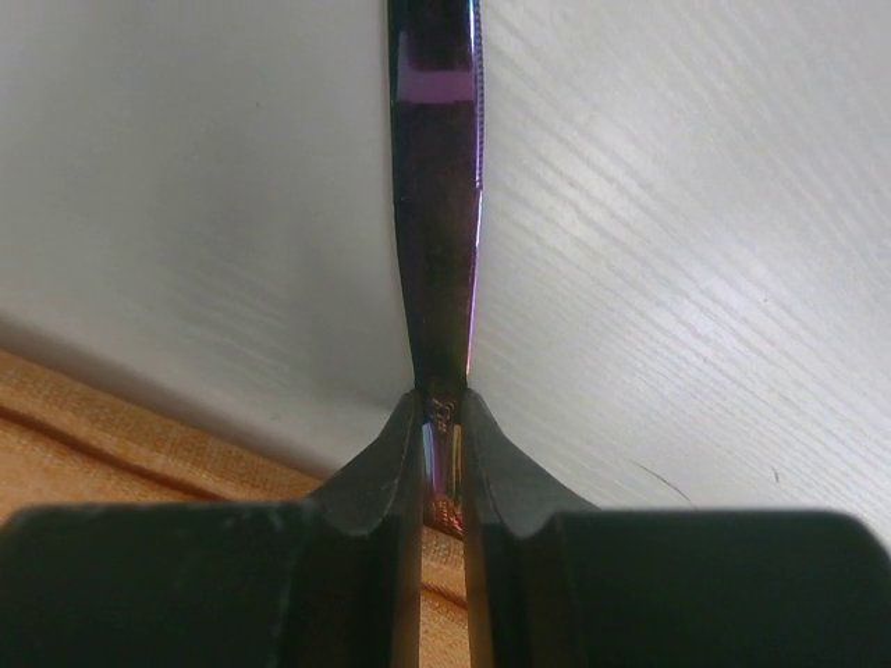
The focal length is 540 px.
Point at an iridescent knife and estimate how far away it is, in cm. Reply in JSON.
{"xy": [435, 34], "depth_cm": 10.9}
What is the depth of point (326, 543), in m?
0.032
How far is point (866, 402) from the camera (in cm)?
17.7
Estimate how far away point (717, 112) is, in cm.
12.3
